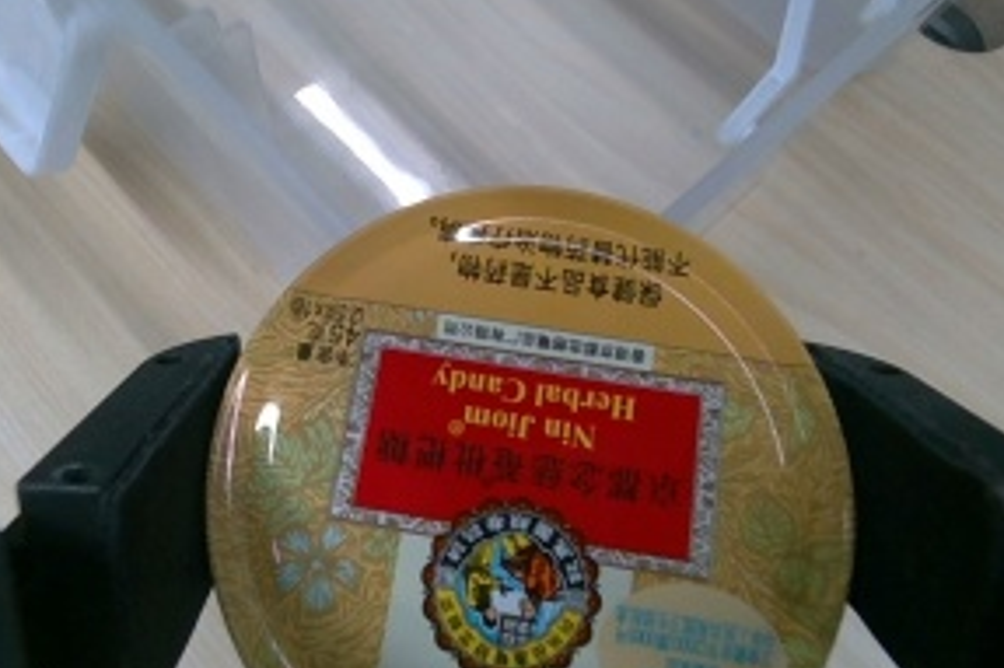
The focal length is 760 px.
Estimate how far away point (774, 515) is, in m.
0.075
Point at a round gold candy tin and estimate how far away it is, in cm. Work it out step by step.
Pixel: (533, 526)
Edges: (215, 461), (845, 468)
Span in pixels = √((845 − 215)² + (468 − 461)²) = 630 px
Physical span ≈ 6.4 cm
Depth = focal length × physical span ÷ span in pixels = 760 × 6.4 ÷ 630 = 7.7 cm
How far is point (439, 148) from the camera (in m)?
0.270
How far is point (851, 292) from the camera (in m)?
0.261
